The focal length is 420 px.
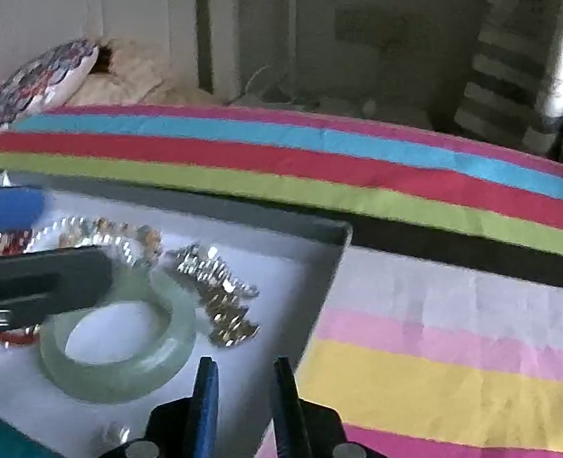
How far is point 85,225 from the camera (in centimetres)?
26.0

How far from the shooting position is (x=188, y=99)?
3.512 ft

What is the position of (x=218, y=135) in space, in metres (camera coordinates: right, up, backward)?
(-0.066, 0.101, -0.443)

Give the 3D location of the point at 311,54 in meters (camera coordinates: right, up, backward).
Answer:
(0.087, 0.462, -1.054)

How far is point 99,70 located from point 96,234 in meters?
0.969

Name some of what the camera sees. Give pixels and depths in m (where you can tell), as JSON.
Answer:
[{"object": "bangle", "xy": [116, 385]}, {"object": "bedspread", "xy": [478, 400], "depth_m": 0.173}]

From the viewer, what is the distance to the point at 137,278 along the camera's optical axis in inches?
8.27

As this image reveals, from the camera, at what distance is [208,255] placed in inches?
8.89

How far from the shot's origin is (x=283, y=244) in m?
0.250

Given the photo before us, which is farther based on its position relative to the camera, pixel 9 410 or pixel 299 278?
pixel 299 278

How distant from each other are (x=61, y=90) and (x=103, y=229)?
0.779 metres

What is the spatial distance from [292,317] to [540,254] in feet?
0.669

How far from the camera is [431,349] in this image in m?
0.200

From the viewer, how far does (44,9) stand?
1.128 meters

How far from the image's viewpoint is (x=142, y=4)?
3.518 ft

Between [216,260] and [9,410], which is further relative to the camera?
[216,260]

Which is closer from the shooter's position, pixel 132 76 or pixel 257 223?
pixel 257 223

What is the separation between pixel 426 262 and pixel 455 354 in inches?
3.03
